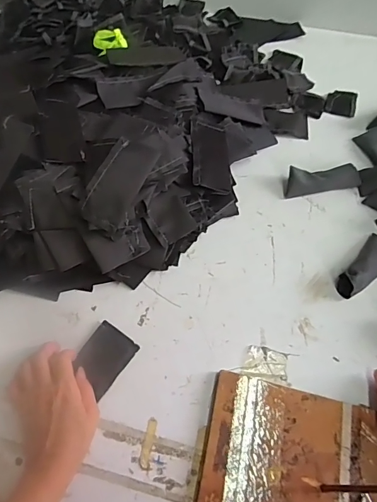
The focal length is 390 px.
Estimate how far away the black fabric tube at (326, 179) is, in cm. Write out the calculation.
Edges: (285, 184), (359, 175)
Actual span ≈ 10.7 cm
Apparent span = √((359 - 285)² + (184 - 175)²) = 75 px
Distance from the camera = focal length · actual span / apparent span = 390 · 10.7 / 75 = 55.6 cm
